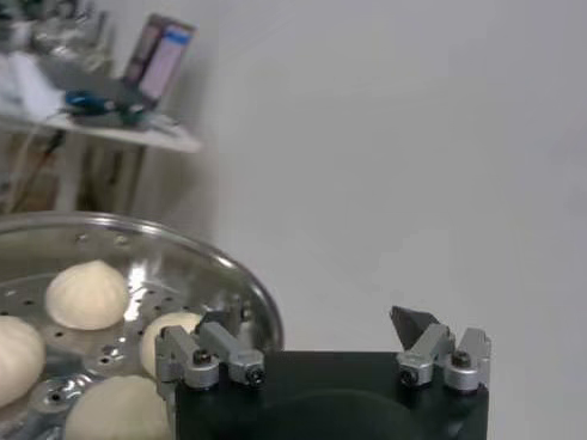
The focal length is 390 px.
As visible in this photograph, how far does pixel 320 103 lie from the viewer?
68.2 cm

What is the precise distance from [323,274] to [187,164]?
750mm

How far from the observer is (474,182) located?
0.424 meters

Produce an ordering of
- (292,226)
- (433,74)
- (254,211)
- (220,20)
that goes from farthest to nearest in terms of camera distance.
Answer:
1. (220,20)
2. (254,211)
3. (292,226)
4. (433,74)

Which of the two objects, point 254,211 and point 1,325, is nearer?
point 1,325

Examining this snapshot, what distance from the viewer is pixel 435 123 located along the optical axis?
47.5cm

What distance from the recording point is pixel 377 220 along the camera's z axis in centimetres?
53.9

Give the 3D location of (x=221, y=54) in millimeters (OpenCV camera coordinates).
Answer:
(-200, -462, 1096)

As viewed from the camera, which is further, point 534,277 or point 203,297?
point 203,297

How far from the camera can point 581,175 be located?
33.8 centimetres

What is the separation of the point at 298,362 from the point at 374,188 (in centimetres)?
42.2

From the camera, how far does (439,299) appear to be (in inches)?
17.45

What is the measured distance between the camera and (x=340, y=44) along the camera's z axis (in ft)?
2.151

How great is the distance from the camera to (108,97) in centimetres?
92.7

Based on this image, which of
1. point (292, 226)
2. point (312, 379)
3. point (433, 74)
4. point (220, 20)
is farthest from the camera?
point (220, 20)

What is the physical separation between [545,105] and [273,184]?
0.504 meters

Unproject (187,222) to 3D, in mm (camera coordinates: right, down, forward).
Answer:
(-314, 9, 1162)

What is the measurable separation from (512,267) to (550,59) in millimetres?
204

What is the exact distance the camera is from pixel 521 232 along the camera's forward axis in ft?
1.233

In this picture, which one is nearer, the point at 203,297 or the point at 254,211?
the point at 203,297

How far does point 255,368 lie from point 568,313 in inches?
12.55

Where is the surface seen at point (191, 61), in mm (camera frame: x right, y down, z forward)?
(-336, -524, 1300)

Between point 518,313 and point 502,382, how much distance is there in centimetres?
6.8
